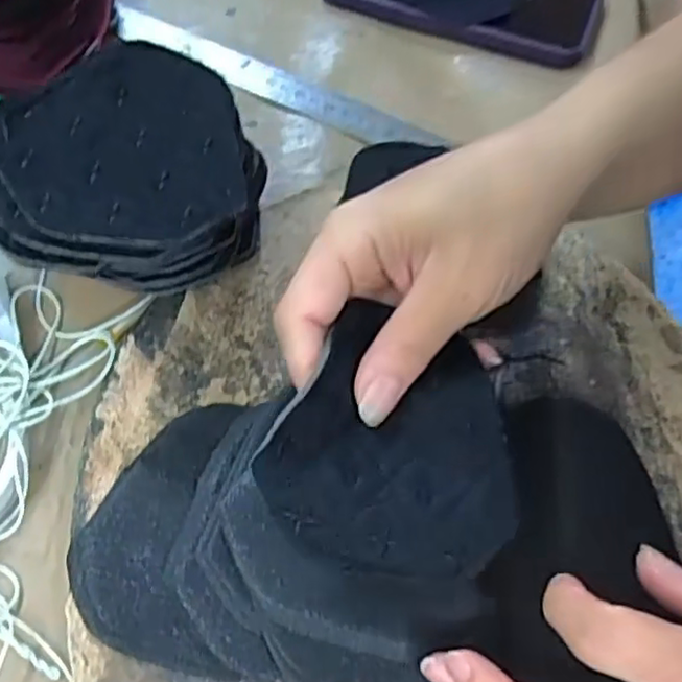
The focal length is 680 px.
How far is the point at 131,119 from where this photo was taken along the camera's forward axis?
0.305 m

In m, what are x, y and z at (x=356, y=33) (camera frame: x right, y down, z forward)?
(0.002, -0.186, 0.480)

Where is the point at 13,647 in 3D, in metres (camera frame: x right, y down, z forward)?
(-0.129, 0.120, 0.236)

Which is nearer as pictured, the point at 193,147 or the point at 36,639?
the point at 36,639

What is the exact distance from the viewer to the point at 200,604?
0.242 m

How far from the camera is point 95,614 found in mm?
238

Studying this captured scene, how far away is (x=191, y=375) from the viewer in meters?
0.307

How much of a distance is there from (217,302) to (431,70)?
0.226 metres

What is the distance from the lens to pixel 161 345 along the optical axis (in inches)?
12.43

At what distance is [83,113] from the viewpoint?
11.79 inches

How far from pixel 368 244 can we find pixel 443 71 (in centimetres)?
25.8

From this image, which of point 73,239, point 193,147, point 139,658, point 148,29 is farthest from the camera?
point 148,29

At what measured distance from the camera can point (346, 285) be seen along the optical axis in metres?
0.252

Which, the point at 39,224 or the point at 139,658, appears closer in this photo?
the point at 139,658

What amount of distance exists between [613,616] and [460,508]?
0.057 metres

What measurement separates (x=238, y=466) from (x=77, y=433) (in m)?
0.087

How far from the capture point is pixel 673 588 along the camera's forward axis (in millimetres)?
262

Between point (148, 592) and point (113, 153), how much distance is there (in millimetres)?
183

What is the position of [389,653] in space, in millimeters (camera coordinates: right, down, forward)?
(17, 114, 240)

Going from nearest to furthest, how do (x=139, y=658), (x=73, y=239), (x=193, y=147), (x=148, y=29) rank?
(x=139, y=658)
(x=73, y=239)
(x=193, y=147)
(x=148, y=29)

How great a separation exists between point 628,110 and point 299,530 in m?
0.188

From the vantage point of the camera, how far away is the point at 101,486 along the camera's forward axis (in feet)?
0.890
